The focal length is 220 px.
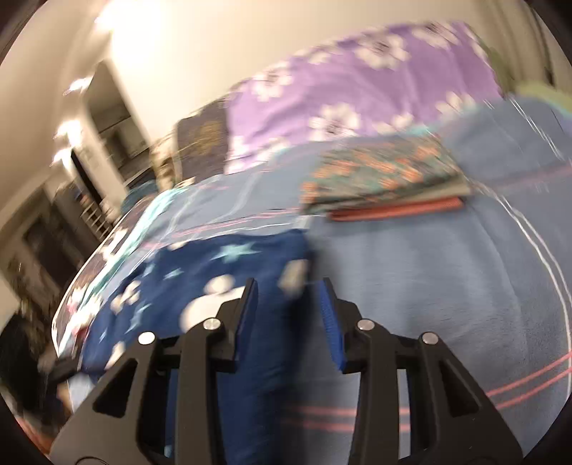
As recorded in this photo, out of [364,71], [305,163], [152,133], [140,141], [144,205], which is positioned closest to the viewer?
[305,163]

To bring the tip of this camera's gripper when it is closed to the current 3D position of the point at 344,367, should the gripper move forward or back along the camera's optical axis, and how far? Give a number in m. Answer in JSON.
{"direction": "back", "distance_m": 0.068}

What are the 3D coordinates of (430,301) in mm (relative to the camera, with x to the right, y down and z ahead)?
(128, 66, 157)

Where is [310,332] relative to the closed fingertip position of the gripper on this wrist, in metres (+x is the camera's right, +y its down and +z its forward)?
(0.022, 0.061, 0.057)

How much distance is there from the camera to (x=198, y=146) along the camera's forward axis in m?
1.274

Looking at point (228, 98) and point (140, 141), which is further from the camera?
point (140, 141)

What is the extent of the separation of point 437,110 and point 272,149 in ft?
2.613

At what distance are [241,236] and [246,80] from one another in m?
1.176

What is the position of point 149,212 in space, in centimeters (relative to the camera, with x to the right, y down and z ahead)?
(-62.5, -6.8, 86.5)

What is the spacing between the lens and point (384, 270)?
0.689 ft

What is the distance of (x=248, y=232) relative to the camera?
1.331 ft

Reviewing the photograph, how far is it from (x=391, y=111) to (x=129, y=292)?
103.9 centimetres

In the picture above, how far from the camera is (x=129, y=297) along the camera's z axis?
0.286 metres

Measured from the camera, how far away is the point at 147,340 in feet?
0.196

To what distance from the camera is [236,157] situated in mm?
1127

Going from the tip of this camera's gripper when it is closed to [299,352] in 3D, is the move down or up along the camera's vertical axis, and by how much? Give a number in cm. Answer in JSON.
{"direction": "down", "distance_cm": 7.6}

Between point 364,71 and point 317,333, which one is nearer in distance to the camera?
point 317,333

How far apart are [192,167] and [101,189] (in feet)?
8.667

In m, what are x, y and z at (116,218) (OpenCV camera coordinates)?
(-2.616, -0.142, 2.662)

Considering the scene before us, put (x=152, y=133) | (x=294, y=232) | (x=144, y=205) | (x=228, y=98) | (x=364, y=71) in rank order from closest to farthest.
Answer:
(x=294, y=232), (x=364, y=71), (x=144, y=205), (x=228, y=98), (x=152, y=133)

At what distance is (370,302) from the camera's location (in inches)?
7.48

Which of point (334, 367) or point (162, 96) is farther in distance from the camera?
point (162, 96)

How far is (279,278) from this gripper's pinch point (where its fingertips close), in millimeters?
79

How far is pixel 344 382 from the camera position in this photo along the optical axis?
0.144 m

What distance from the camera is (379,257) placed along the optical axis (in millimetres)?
226

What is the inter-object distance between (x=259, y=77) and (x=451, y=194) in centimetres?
118.7

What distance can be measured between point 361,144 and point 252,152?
2.146 ft
